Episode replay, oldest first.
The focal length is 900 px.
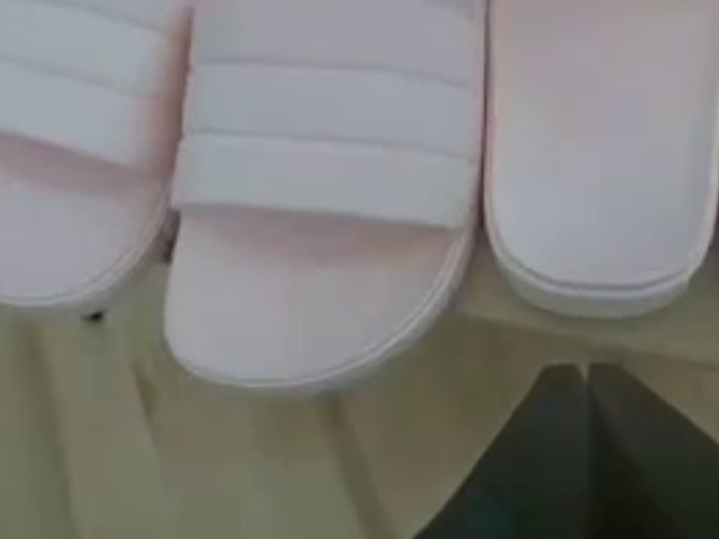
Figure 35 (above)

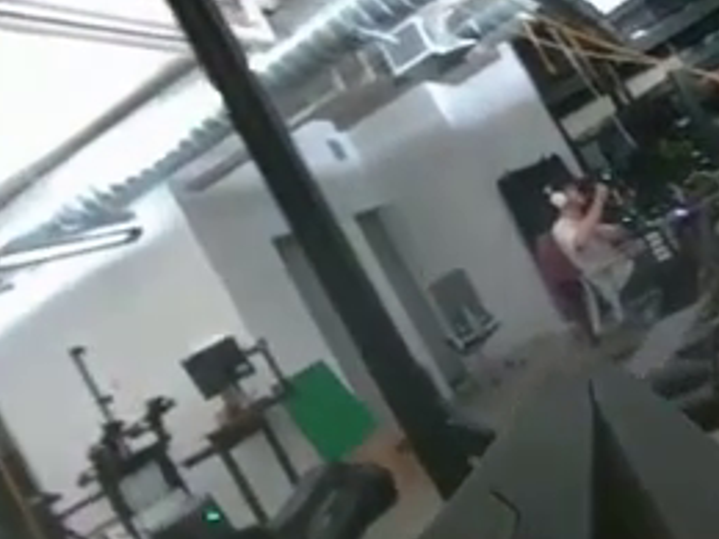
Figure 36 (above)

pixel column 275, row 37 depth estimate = 5.198 metres
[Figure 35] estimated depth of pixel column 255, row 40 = 0.289 metres
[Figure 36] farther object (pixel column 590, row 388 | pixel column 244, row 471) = Pixel column 244, row 471
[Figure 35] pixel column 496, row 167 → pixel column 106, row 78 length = 0.129 metres
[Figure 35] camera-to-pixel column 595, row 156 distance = 0.285 metres
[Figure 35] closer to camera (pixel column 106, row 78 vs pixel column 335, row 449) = Pixel column 106, row 78
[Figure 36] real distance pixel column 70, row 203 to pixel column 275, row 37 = 1.560 metres
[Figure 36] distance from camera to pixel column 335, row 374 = 5.838 metres
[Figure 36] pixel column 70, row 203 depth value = 5.571 metres
